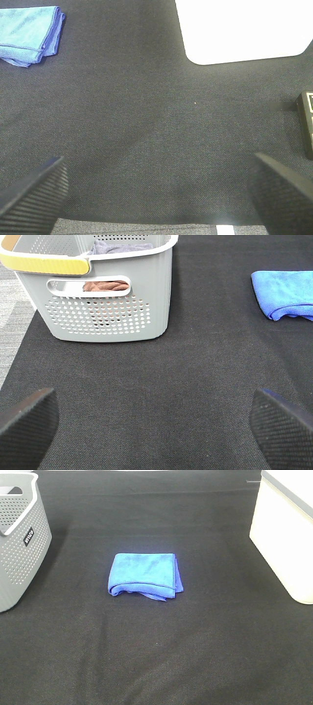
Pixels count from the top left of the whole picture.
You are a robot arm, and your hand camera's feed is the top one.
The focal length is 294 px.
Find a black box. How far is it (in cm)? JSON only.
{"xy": [305, 122], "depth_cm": 29.5}
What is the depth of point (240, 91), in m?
0.33
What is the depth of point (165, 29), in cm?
39.9
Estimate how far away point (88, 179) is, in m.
0.28
